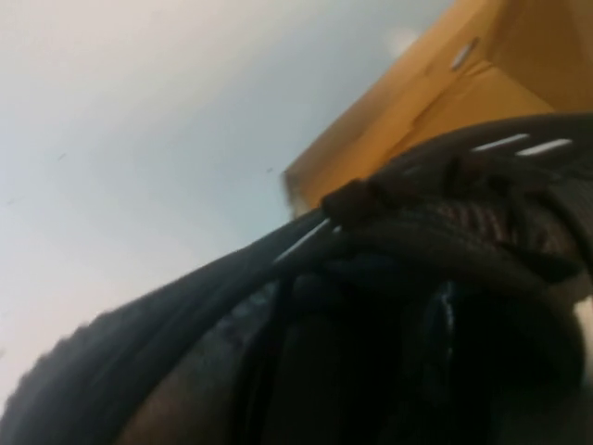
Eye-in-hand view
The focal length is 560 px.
Q1. Please report the distance between the lens and the spot at [376, 66].
[A] 18.1 inches [B] 43.0 inches [C] 27.9 inches
A1. [A]

Q2. What's the depth of the spot at [316, 168] in this frame?
[A] 12.2 inches [B] 17.5 inches
A2. [A]

Q3. Find the depth of the spot at [233, 196].
[A] 10.1 inches [B] 17.2 inches
A3. [B]

Q4. is the spot at [15, 48] more distant from the lens than the spot at [23, 363]
[A] Yes [B] No
A4. [A]

Q5. i need the depth for the spot at [36, 195]
[A] 30.4 inches [B] 17.7 inches [C] 10.3 inches [D] 52.4 inches
A5. [B]

Q6. Distance, the spot at [23, 363] to the spot at [36, 195]?
[A] 1.3 inches [B] 5.2 inches [C] 2.6 inches
A6. [B]

